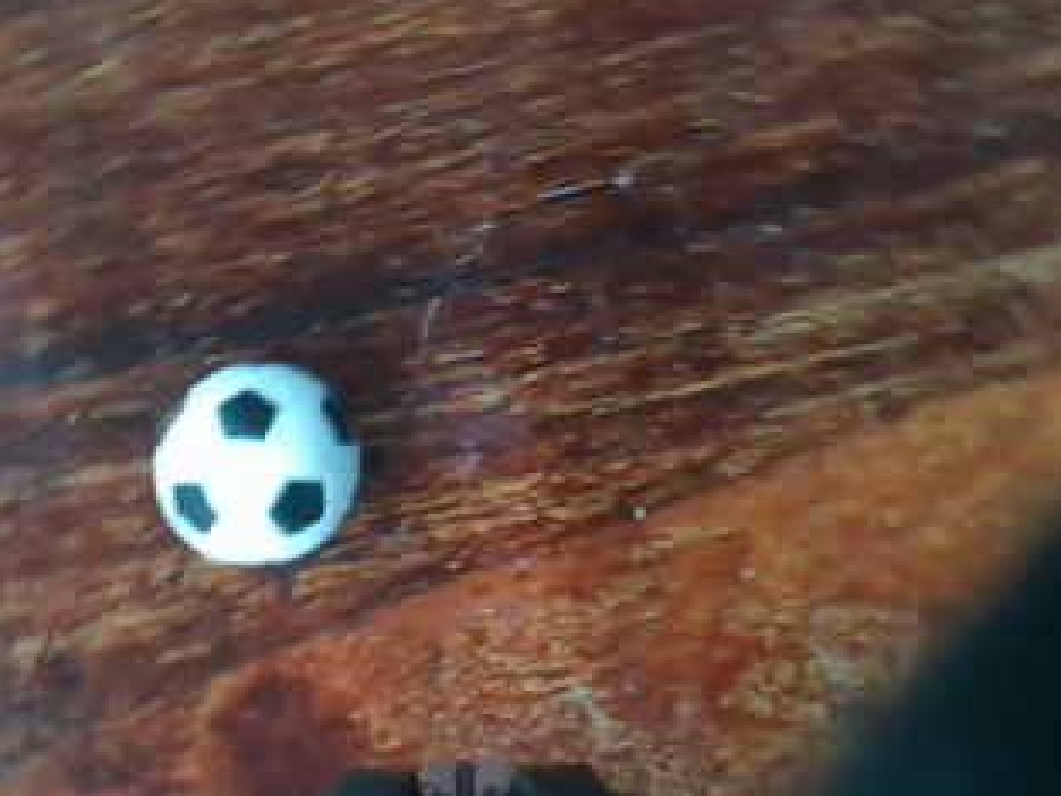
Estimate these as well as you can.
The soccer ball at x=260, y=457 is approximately 1.4 inches in width.
